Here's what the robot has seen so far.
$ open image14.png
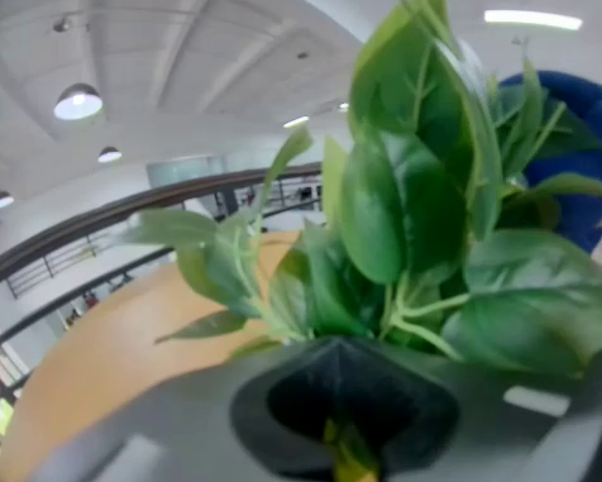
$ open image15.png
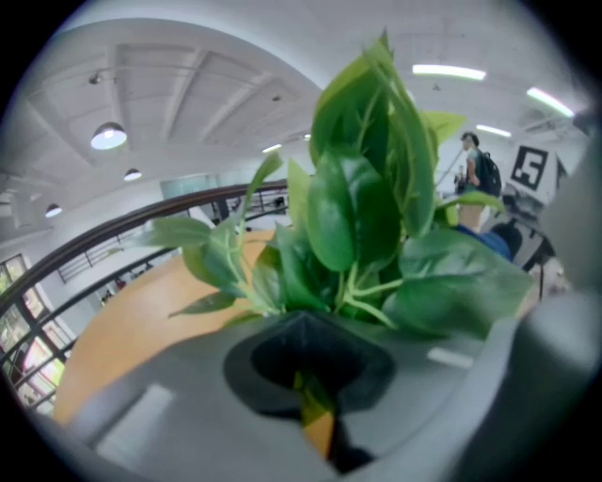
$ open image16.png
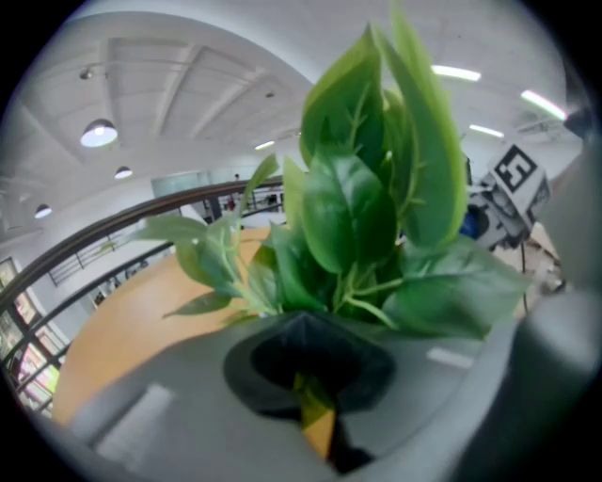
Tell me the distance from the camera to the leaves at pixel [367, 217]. 0.3 feet.
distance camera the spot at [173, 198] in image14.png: 2.2 feet.
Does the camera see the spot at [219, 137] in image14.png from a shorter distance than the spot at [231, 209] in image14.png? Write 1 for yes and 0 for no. 0
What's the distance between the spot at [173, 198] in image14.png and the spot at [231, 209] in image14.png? 0.8 feet.
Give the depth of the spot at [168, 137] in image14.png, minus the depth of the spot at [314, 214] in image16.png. 12.3 feet.
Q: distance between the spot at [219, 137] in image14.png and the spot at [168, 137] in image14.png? 4.3 feet.
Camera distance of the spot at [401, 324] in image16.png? 0.2 feet.
